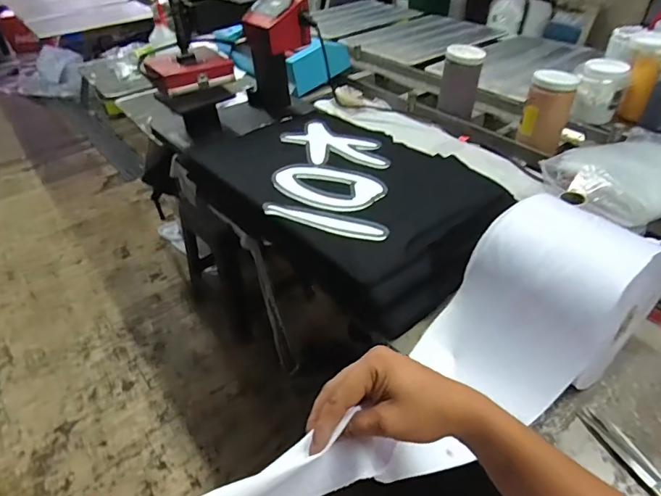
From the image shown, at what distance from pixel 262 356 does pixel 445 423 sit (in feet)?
4.10

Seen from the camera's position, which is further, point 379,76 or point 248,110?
point 379,76

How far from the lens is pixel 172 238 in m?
2.10

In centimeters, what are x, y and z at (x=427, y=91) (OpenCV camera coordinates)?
(30.5, -49.5, 145.8)

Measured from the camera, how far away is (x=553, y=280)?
0.53 meters

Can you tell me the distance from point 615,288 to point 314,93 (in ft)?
3.41

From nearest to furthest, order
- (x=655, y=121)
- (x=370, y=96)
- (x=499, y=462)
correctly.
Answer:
(x=499, y=462) < (x=655, y=121) < (x=370, y=96)

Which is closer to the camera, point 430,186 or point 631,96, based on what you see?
point 430,186

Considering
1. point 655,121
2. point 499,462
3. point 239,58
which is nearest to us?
point 499,462

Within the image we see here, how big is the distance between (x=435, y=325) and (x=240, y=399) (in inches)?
40.26

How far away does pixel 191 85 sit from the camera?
1.00 meters

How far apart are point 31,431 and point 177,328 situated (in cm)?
53.7

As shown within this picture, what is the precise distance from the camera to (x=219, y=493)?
34.1cm

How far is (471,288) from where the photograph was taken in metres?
0.59

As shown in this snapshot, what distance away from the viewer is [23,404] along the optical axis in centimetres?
152.5

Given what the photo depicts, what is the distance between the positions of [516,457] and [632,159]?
2.901 feet

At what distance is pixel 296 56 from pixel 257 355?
94.5cm

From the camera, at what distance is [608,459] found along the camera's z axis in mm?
519

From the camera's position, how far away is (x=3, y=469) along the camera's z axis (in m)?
1.35

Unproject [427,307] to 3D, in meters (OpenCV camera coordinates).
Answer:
(0.139, 0.084, 0.661)

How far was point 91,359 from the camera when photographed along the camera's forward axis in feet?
5.36

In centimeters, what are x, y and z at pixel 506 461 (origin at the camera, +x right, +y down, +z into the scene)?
(13.7, 16.6, 36.0)

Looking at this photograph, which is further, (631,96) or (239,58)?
(239,58)
